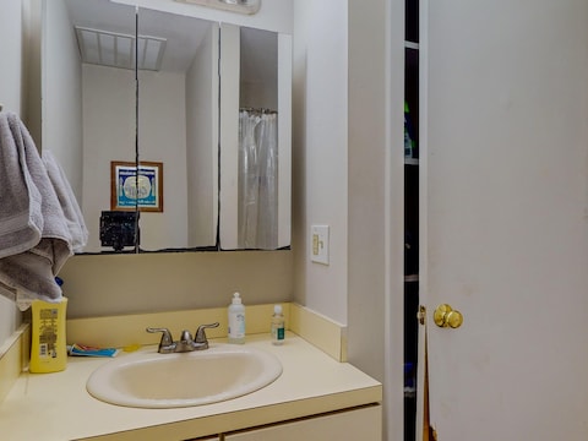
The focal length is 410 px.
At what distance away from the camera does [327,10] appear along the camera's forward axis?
1.29 metres

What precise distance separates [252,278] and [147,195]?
47 centimetres

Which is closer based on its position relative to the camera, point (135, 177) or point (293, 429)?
point (293, 429)

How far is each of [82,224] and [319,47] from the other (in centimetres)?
93

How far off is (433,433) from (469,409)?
0.43ft

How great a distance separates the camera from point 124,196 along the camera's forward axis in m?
1.26

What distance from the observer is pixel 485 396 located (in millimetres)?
1194

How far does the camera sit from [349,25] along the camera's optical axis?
3.87 ft

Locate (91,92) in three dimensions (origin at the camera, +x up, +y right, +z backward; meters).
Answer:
(0.40, -0.63, -1.23)

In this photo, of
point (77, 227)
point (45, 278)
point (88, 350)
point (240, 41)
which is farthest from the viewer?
point (240, 41)

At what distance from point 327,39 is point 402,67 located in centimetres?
26

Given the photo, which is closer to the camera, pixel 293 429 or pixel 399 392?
pixel 293 429

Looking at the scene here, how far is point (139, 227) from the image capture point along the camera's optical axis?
1277 millimetres

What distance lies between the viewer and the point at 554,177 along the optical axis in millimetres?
1211

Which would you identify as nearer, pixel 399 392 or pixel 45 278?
pixel 45 278

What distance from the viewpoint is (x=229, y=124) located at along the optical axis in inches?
54.8

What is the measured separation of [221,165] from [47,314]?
687mm

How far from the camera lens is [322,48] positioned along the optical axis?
1323 mm

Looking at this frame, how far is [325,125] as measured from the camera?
1306 mm

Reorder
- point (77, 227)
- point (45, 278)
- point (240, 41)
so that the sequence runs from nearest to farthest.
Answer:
point (45, 278) < point (77, 227) < point (240, 41)

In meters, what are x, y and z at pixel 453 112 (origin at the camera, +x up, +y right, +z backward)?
(0.30, 0.44, -1.15)

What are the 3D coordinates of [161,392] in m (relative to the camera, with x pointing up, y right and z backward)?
(-0.49, -0.38, -1.15)

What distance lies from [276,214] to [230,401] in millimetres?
681
